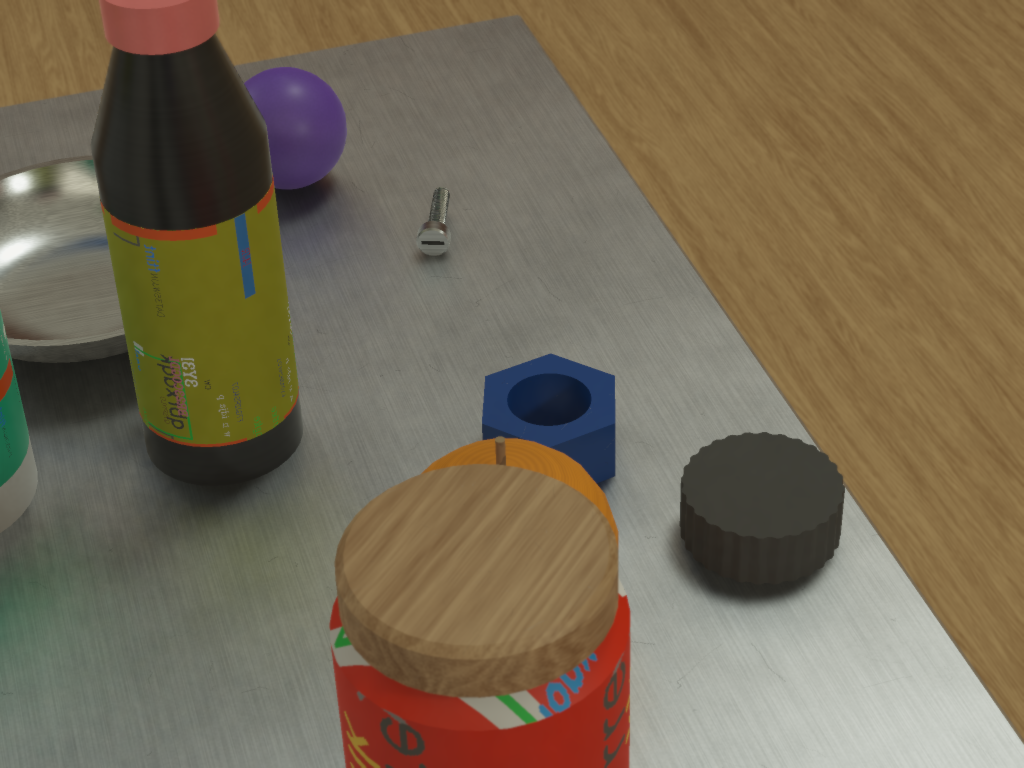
<question>Is distance camera to the nut @ (554, 403) smaller than 100cm?</question>
<answer>yes</answer>
<question>From the camera, how far is the point at (566, 741) (centimeters)?</question>
<answer>~42.3cm</answer>
<question>Depth check: is the bolt @ (435, 227) in front of the bottle @ (195, 246) from the camera's point of view?</question>
<answer>no</answer>
<question>What's the distance to the ball @ (299, 124) from the camera position (centimeters)?</question>
<answer>~69.5cm</answer>
